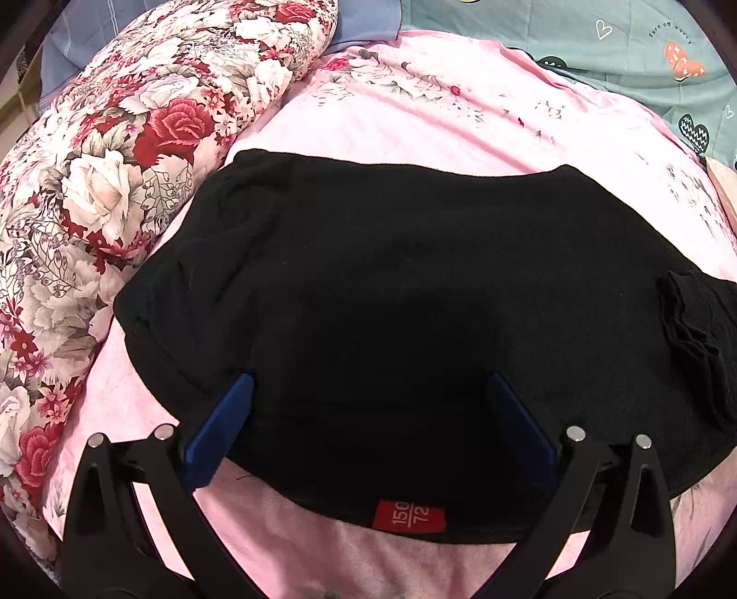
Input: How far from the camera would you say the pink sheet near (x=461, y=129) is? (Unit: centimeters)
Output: 23.3
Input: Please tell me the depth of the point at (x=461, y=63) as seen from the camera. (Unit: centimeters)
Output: 32.7
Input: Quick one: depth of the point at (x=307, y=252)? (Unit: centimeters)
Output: 13.0
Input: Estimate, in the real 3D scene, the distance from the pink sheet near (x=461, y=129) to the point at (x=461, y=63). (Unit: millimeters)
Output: 240
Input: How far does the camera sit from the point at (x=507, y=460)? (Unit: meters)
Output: 0.089
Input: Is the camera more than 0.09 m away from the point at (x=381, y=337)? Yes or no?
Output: yes
